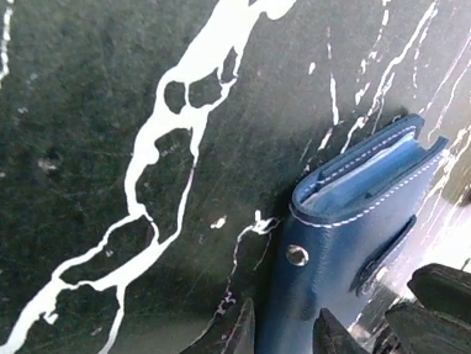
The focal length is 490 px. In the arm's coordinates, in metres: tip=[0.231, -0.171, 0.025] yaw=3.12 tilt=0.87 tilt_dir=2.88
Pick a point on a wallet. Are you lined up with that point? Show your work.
Wallet: at (354, 206)
Spot straight below the gripper: (281, 311)
Gap right in the picture ≈ 0.026 m
Gap up in the picture ≈ 0.031 m
Picture right, in the arm's axes = (cos(yaw), sin(yaw)) = (cos(3.12), sin(3.12)) = (-1.000, 0.022)
Picture up, in the arm's axes = (-sin(yaw), cos(yaw)) = (-0.022, -1.000)
Move = gap right · picture right + gap up · picture up = 0.026 · (-1.000, 0.022) + 0.031 · (-0.022, -1.000) = (-0.027, -0.030) m
Target = tip + move = (0.231, -0.171) + (-0.027, -0.030) = (0.204, -0.201) m
Length of the move = √((-0.027)² + (-0.030)²) = 0.040 m
Lined up (within 0.02 m)? 0.040 ≥ 0.02, so no
